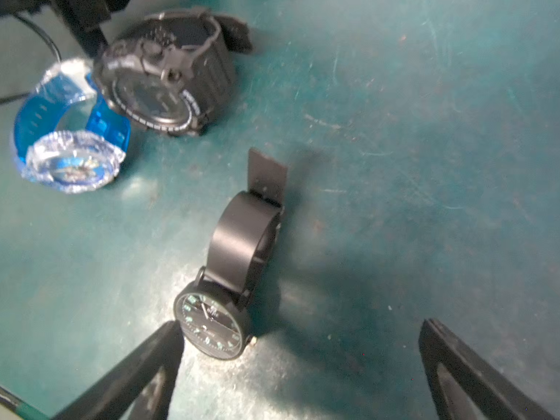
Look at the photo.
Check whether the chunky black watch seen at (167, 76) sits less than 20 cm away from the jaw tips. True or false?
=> true
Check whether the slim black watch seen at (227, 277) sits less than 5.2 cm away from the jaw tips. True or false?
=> true
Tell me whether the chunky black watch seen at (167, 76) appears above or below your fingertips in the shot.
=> above
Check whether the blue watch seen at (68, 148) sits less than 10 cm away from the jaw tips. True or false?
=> false
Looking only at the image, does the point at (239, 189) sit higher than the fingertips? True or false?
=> true
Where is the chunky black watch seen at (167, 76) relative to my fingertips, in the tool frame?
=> left by 6.4 cm / up by 8.3 cm / forward by 6.5 cm
